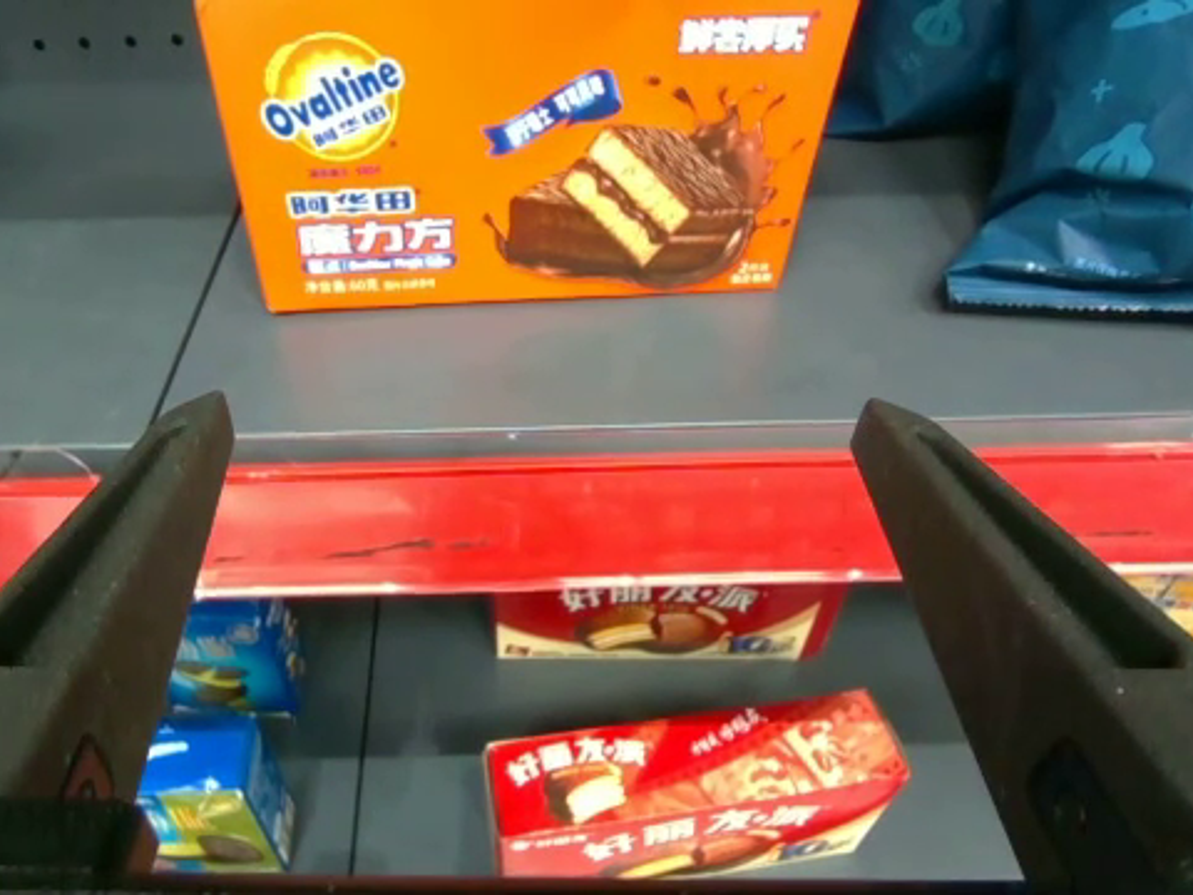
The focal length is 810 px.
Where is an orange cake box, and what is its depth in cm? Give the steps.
Pixel: (513, 150)
Edge pixels: (232, 155), (813, 155)
Apparent size = 813 - 232 = 581 px
Actual size ≈ 17.6 cm
Depth = focal length · actual size / apparent size = 810 · 17.6 / 581 = 24.5 cm
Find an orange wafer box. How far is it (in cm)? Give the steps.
Pixel: (734, 791)
Edge pixels: (496, 824), (907, 766)
Apparent size = √((907 - 496)² + (824 - 766)²) = 415 px
Actual size ≈ 24.8 cm
Depth = focal length · actual size / apparent size = 810 · 24.8 / 415 = 48.4 cm
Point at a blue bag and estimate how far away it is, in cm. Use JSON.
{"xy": [1137, 224], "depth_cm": 24.6}
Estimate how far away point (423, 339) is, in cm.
26.8
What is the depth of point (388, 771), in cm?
58.2
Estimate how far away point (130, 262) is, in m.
0.310
